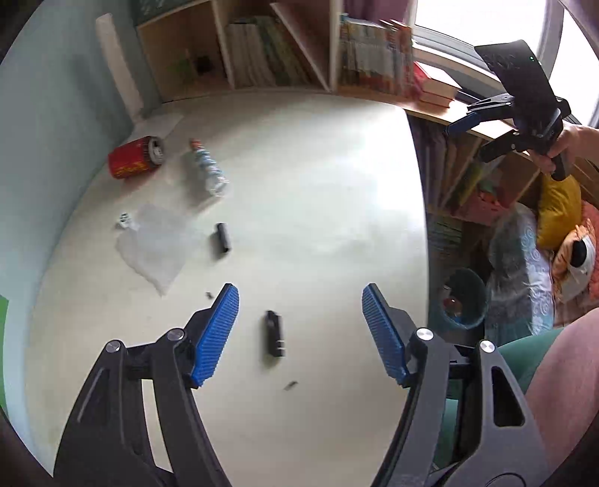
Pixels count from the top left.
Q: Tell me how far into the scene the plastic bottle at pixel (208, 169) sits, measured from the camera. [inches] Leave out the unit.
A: 13.3
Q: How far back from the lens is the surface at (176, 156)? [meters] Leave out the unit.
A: 0.412
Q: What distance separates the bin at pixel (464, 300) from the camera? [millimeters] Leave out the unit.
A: 751
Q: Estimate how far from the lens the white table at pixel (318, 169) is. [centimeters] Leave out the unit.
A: 36.7
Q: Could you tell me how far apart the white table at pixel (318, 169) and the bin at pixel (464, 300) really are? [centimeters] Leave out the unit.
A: 84.0
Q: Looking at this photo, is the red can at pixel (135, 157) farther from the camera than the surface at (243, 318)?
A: Yes.
